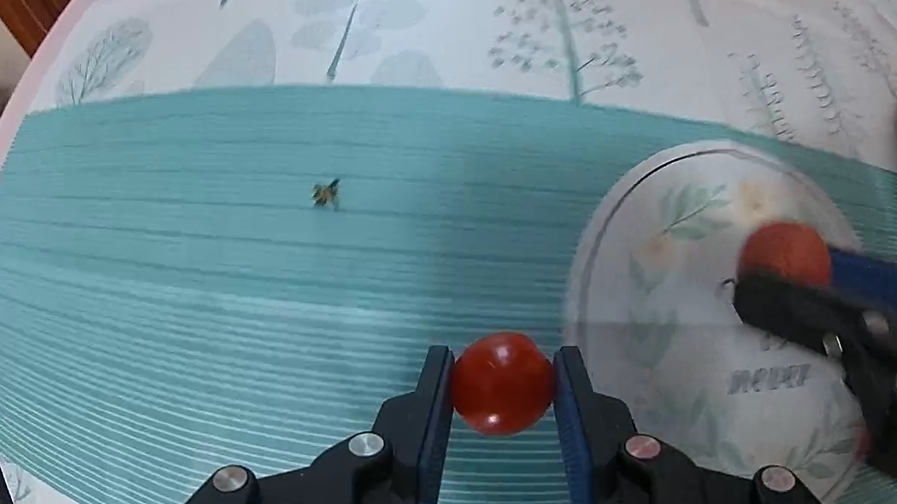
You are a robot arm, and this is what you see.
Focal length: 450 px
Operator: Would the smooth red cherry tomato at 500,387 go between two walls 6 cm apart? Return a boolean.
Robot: true
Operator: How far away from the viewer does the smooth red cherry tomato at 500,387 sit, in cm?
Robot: about 10.9 cm
